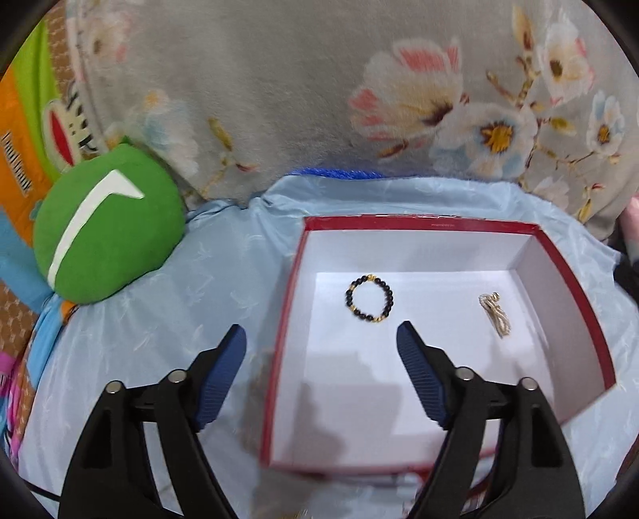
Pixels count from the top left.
<question>nearer the camera? the surface at <235, 453> or the surface at <265, 296></question>
<answer>The surface at <235, 453>.</answer>
<question>Tell me which of the grey floral blanket @ <320, 88> and the surface at <359, 469> is more distant from the lens.</question>
<answer>The grey floral blanket @ <320, 88>.</answer>
<question>distance from camera to the green round cushion @ <108, 224>?</question>
<answer>308 millimeters.</answer>
<question>Give the depth of the surface at <440, 414> relative to the camera.</question>
<answer>62 millimeters.</answer>
<question>Where along the depth axis is the surface at <256, 451>, counting from the camera?</question>
<answer>170 millimeters.</answer>
<question>checking depth order, the surface at <154, 230> or the surface at <384, 444> nearer the camera?</question>
<answer>The surface at <384, 444>.</answer>
